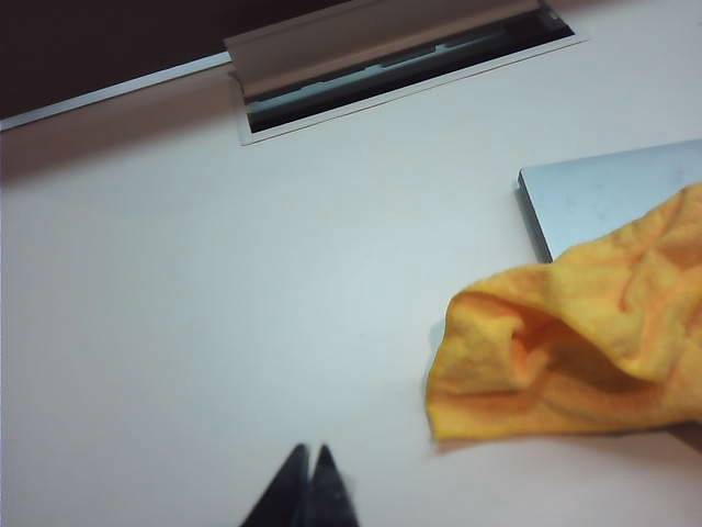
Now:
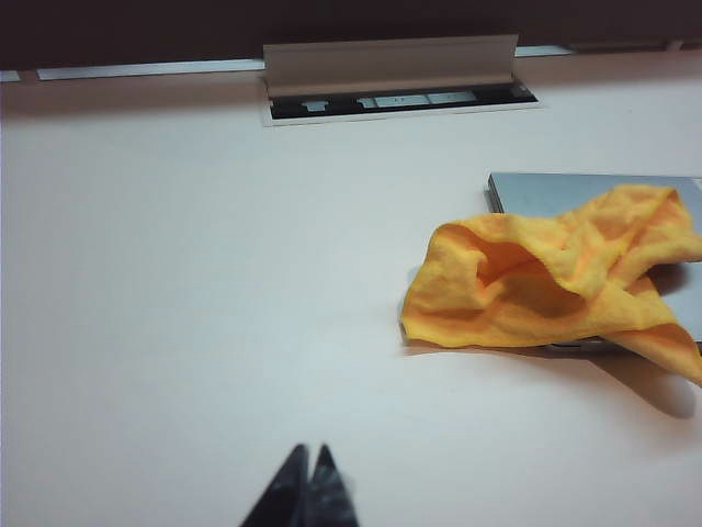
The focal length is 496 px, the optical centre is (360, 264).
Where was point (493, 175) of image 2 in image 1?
[523, 173]
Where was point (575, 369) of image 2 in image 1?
[651, 451]
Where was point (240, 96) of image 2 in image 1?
[214, 105]
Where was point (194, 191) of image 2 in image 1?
[177, 255]
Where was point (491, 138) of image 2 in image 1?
[518, 105]
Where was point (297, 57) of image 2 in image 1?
[268, 43]
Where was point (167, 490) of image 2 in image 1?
out of view
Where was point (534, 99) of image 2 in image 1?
[569, 31]
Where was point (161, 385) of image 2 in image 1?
out of view
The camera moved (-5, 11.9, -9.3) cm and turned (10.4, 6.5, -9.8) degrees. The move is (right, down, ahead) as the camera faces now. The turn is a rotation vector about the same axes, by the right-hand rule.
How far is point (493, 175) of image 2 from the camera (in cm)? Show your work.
In image 1: (523, 173)
Lens distortion: small
With the camera's turn undone = (523, 173) rotated by (-10.4, -6.5, 9.8) degrees = (466, 288)
Shift in y = 288 − 175 = 113 px
Pixels from centre = 288 − 264 = 24 px
Depth = (focal length × move down − pixels from centre × move ahead) / shift = (496 × 11.9 − 24 × (-9.3)) / 113 = (5902.4 − (-223.2)) / 113 = 6125.6 / 113 = 54.2 cm
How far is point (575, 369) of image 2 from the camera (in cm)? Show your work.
In image 1: (651, 451)
Lens distortion: small
With the camera's turn undone = (651, 451) rotated by (-10.4, -6.5, 9.8) degrees = (559, 594)
Shift in y = 594 − 369 = 225 px
Pixels from centre = 594 − 264 = 330 px
Depth = (focal length × move down − pixels from centre × move ahead) / shift = (496 × 11.9 − 330 × (-9.3)) / 225 = (5902.4 − (-3069)) / 225 = 8971.4 / 225 = 39.9 cm
